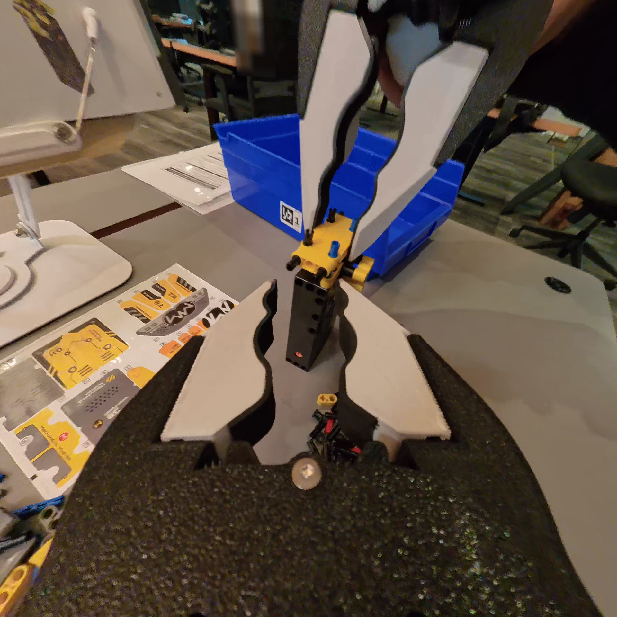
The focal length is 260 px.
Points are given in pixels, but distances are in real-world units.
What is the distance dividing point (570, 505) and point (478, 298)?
215 millimetres

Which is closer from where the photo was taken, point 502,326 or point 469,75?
point 469,75

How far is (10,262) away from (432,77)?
15.62 inches

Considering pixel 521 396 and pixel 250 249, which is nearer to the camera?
pixel 521 396

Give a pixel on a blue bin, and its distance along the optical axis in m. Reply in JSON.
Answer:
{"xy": [267, 160], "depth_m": 0.315}

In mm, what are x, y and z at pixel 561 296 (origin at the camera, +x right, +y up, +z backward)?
(349, 17, -357)

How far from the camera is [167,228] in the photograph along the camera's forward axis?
0.354 meters

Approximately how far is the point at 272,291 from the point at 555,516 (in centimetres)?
25.4

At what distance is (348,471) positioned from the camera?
5.2 centimetres

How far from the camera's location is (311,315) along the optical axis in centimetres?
17.8

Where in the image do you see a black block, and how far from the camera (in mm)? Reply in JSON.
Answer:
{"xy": [310, 327], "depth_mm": 188}

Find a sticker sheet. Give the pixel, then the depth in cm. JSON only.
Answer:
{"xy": [83, 360], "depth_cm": 21.8}

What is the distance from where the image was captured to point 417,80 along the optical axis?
4.35 inches

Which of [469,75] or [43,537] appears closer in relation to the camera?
[469,75]

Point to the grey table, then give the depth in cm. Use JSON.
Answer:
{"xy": [484, 334], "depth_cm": 29.2}

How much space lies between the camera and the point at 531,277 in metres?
0.379

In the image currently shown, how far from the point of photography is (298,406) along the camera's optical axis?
214 mm

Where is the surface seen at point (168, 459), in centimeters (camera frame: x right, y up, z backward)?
(-3.1, -3.4, -5.8)

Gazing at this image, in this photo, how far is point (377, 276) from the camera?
0.339 metres

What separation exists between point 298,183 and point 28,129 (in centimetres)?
21.8

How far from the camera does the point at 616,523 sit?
0.604ft
